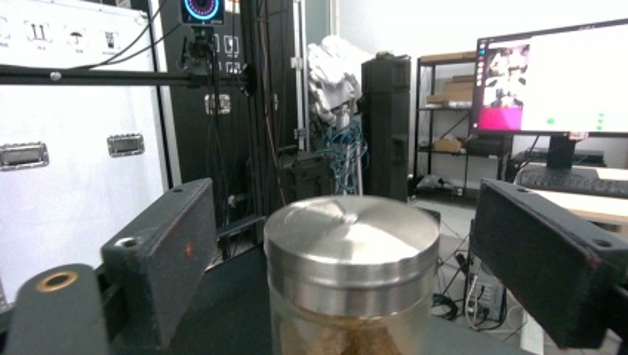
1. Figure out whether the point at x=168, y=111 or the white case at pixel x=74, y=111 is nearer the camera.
The white case at pixel x=74, y=111
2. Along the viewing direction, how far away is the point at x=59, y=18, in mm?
1349 mm
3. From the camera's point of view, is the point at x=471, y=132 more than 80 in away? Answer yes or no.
No
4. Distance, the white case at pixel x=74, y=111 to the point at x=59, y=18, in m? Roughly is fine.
0.39 m
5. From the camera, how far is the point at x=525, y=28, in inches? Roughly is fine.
95 in
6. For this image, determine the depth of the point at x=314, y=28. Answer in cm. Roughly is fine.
331 cm
